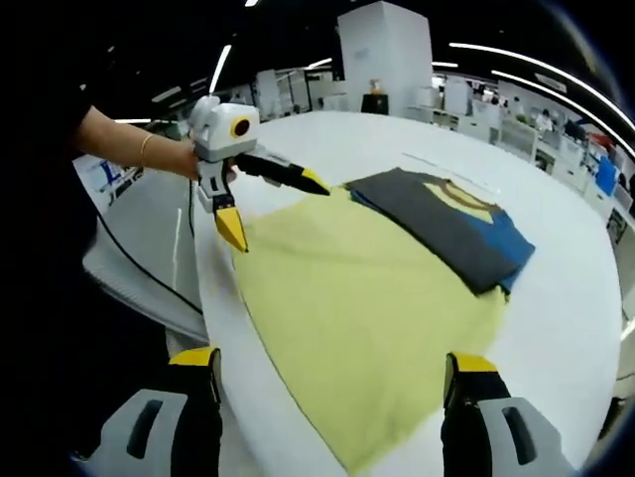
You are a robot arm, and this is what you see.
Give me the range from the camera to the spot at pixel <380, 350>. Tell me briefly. 6.6 inches from the camera.
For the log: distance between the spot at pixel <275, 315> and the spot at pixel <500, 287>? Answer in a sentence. The distance is about 10.0 inches.
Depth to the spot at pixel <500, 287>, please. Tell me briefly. Close to 7.1 inches.
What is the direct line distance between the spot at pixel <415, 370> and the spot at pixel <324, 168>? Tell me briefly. Roughly 17.8 inches.
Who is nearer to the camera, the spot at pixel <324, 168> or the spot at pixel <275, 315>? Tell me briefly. Closer: the spot at pixel <275, 315>
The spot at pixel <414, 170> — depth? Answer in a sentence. The depth is 17.0 inches.
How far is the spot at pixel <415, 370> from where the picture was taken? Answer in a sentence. It's about 5.9 inches away.
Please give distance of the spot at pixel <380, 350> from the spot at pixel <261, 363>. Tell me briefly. Best guess: 4.3 inches.
